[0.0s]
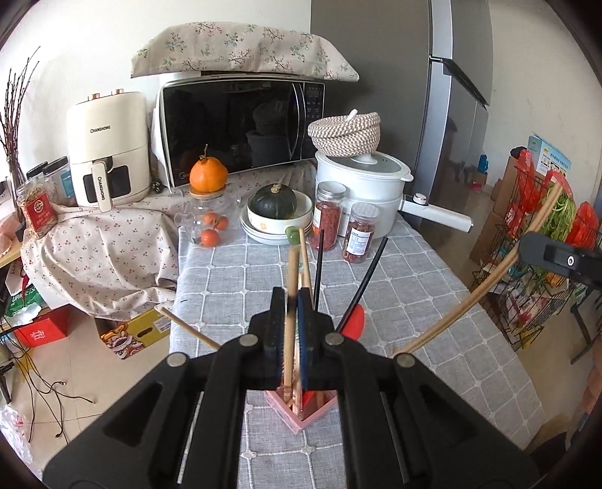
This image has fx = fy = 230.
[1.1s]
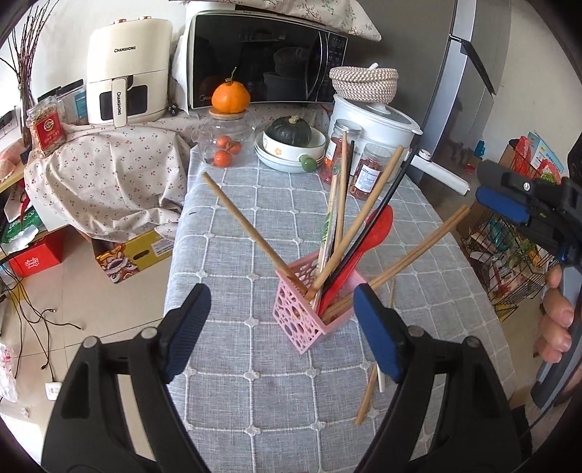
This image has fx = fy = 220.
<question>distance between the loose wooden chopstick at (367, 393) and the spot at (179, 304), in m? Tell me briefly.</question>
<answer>Around 0.267 m, point to point.</answer>
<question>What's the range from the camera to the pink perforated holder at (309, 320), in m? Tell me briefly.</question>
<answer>About 0.192 m from the camera.</answer>
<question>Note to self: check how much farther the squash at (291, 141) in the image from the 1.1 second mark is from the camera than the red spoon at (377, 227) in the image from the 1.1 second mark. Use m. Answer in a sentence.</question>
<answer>The squash at (291, 141) in the image from the 1.1 second mark is farther by 0.277 m.</answer>
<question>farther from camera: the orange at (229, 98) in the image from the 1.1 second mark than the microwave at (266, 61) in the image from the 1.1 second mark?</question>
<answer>no</answer>
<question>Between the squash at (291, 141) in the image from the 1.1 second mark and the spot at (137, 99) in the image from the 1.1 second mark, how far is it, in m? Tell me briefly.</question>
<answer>0.394 m or so.</answer>
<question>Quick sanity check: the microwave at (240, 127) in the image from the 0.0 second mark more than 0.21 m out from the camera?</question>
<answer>yes</answer>
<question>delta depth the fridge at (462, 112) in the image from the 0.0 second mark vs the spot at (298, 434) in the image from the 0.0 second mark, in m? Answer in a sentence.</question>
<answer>The fridge at (462, 112) in the image from the 0.0 second mark sits 0.318 m further back.</answer>
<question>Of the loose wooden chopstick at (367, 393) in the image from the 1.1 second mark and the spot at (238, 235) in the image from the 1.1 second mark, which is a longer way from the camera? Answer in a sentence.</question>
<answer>The farther one is the spot at (238, 235) in the image from the 1.1 second mark.</answer>
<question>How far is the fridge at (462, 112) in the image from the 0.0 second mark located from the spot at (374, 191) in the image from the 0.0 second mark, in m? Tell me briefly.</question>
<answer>0.518 m</answer>
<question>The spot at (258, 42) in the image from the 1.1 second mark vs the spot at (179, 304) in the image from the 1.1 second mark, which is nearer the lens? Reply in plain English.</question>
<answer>The spot at (179, 304) in the image from the 1.1 second mark, I think.</answer>
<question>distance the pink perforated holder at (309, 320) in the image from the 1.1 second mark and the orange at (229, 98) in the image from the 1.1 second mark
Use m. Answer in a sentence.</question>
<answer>That's roughly 0.412 m.</answer>
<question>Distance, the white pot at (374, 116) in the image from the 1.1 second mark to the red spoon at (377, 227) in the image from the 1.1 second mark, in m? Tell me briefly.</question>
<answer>0.337 m</answer>
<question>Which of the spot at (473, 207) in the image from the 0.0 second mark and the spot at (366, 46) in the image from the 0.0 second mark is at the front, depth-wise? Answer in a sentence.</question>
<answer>The spot at (366, 46) in the image from the 0.0 second mark is in front.</answer>
